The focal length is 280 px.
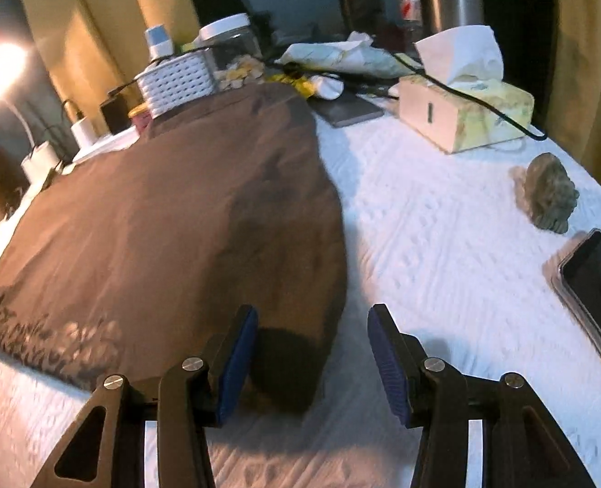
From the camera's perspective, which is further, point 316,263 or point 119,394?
point 316,263

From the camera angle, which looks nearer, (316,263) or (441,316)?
(441,316)

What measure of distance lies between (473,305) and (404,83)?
8.55 inches

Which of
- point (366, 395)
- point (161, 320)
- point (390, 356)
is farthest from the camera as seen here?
point (161, 320)

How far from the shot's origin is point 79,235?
0.707ft

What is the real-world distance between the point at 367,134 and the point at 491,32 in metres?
0.18

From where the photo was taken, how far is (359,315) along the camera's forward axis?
0.443 ft

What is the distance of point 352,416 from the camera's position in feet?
0.34

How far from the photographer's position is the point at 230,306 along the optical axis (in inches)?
5.69

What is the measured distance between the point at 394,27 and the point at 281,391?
731 mm

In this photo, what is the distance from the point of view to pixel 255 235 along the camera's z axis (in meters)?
0.17

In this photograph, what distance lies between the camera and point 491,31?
0.16 metres

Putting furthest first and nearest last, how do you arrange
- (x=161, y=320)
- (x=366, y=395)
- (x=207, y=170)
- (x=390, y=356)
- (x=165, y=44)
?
(x=165, y=44) → (x=207, y=170) → (x=161, y=320) → (x=366, y=395) → (x=390, y=356)

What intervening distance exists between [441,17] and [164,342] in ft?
1.37

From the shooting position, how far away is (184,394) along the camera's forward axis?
64mm

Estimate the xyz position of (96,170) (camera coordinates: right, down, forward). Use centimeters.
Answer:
(-29.1, -10.2, 31.2)

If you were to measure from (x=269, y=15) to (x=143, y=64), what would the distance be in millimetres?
322

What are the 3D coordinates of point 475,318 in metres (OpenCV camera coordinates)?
(0.087, 0.038, 0.117)

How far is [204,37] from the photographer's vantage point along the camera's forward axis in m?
0.27

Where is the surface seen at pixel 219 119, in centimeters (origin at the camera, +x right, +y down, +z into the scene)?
(-9.4, -14.1, 28.8)

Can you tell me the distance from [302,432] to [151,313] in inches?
4.28

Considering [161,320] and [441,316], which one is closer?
[441,316]

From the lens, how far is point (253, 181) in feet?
0.68
